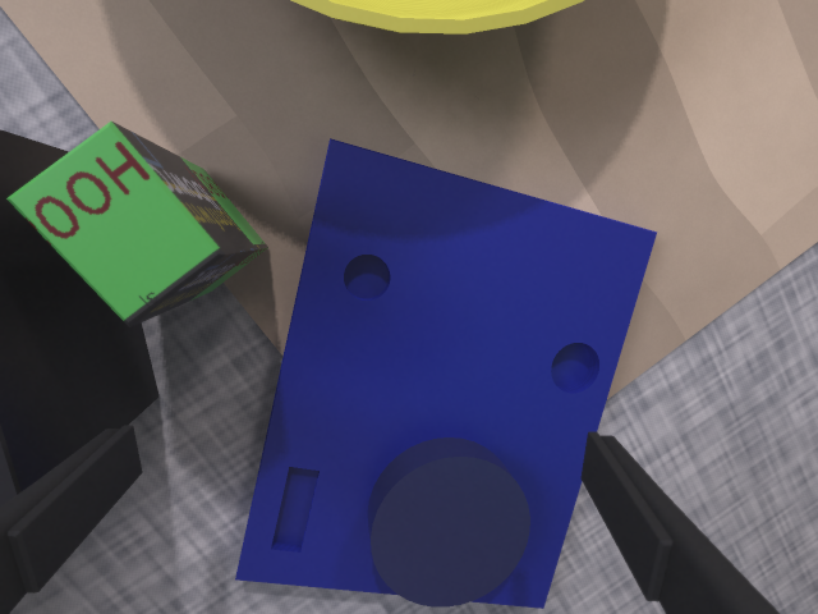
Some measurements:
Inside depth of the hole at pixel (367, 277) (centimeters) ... 0.6
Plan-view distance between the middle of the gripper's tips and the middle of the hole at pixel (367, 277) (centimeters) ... 3.4
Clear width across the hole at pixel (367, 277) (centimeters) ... 1.5
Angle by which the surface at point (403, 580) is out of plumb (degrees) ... 90
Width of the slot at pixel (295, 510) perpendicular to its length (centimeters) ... 1.0
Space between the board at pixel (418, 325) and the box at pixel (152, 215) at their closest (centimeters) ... 1.2
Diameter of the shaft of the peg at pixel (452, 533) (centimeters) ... 5.4
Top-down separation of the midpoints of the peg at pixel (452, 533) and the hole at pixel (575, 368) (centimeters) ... 7.0
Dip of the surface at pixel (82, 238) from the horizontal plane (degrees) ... 0
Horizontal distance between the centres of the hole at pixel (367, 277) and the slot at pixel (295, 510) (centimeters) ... 8.3
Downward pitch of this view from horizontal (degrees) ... 77
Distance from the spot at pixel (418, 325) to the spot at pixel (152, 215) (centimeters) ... 8.7
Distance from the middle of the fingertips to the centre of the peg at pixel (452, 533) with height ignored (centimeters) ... 5.9
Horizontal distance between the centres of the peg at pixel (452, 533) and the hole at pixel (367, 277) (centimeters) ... 8.7
